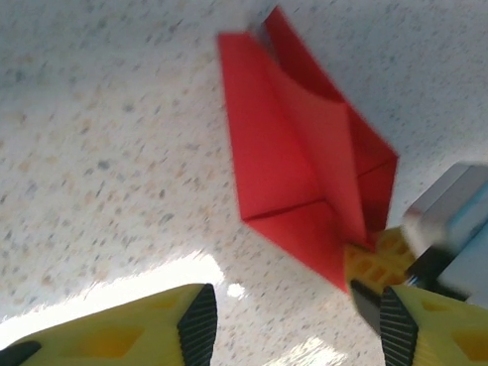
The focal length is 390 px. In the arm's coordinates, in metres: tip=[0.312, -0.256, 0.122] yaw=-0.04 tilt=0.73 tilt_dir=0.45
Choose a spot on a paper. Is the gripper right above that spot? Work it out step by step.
Paper: at (315, 171)
Spot straight below the gripper: (153, 207)
Gap right in the image ~ 0.088 m
Gap up in the image ~ 0.010 m
Image right, in the arm's axes = (cos(yaw), sin(yaw)) = (cos(-0.04), sin(-0.04)) = (0.999, -0.040)
Image up, in the arm's axes = (-sin(yaw), cos(yaw)) = (0.040, 0.999)
Move = gap right * image right + gap up * image up = 0.088 * (0.999, -0.040) + 0.010 * (0.040, 0.999) = (0.088, 0.006) m
Target = tip + move = (0.312, -0.256) + (0.088, 0.006) = (0.400, -0.250) m
Distance to move = sqrt(0.088**2 + 0.006**2) = 0.088 m
Lined up (within 0.02 m)? 0.088 >= 0.02, so no
